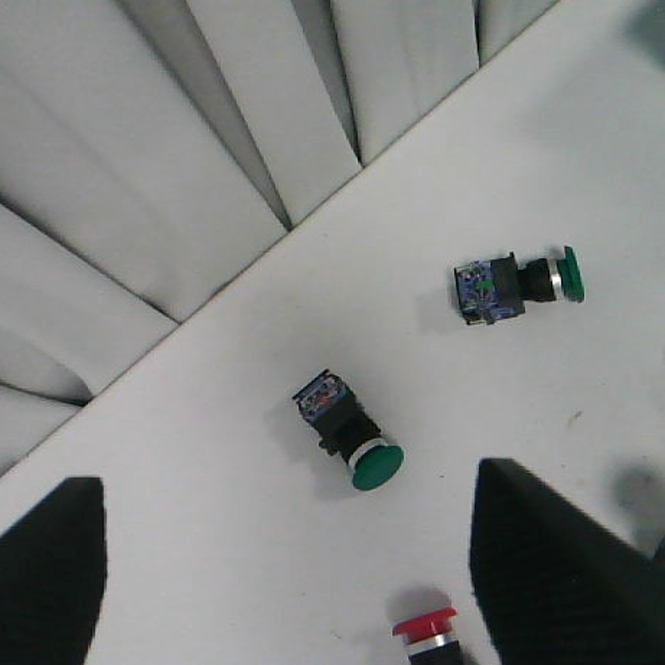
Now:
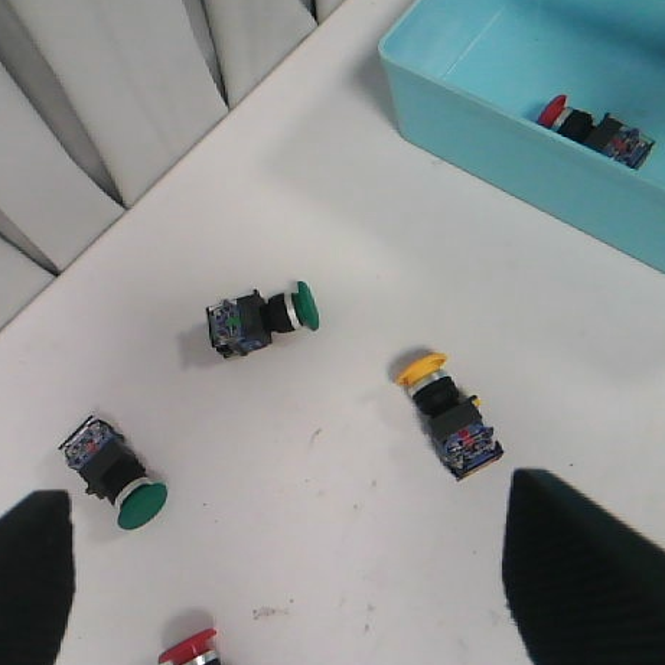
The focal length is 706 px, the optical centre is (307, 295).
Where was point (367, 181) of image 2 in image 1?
[643, 142]
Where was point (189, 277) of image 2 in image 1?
[431, 238]
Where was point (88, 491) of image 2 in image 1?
[321, 444]
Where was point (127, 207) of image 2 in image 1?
[365, 164]
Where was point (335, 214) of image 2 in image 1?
[603, 177]
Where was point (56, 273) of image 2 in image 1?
[290, 227]
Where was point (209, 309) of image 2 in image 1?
[457, 270]
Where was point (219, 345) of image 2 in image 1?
[467, 309]
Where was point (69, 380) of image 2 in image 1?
[301, 333]
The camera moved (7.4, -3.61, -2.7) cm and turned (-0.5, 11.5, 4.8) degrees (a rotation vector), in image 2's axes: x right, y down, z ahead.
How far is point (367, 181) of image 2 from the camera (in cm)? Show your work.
In image 1: (643, 142)
Lens distortion: small
With the camera's turn undone = (643, 142) rotated by (0.5, -11.5, -4.8) degrees = (470, 126)
Disparity in x = 470 - 367 = 103 px
Pixels from centre = 470 - 307 = 163 px
Depth = (focal length · move right - pixels from centre · move ahead) / disparity = (706 · 7.4 - 163 · (-2.7)) / 103 = (5224.4 - (-440.1)) / 103 = 5664.5 / 103 = 55.0 cm
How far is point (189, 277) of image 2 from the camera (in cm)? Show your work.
In image 1: (431, 238)
Lens distortion: small
With the camera's turn undone = (431, 238) rotated by (0.5, -11.5, -4.8) degrees = (283, 228)
Disparity in x = 283 - 189 = 94 px
Pixels from centre = 283 - 307 = -24 px
Depth = (focal length · move right - pixels from centre · move ahead) / disparity = (706 · 7.4 - (-24) · (-2.7)) / 94 = (5224.4 - 64.8) / 94 = 5159.6 / 94 = 54.9 cm
